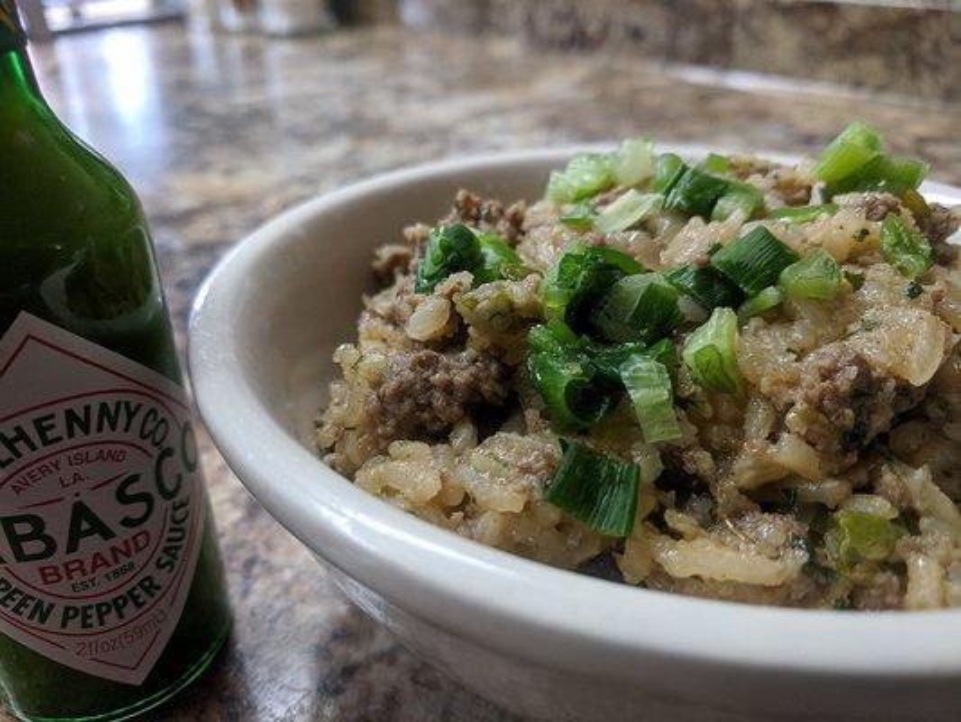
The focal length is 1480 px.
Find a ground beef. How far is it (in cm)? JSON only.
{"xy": [435, 392], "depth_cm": 20.6}
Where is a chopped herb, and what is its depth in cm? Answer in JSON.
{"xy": [595, 490], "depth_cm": 18.9}
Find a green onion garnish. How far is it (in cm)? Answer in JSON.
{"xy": [866, 165], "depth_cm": 23.1}
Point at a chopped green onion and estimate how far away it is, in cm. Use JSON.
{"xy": [882, 177], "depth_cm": 23.1}
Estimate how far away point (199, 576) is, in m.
0.220
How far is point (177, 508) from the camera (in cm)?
21.2
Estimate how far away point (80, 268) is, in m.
0.197
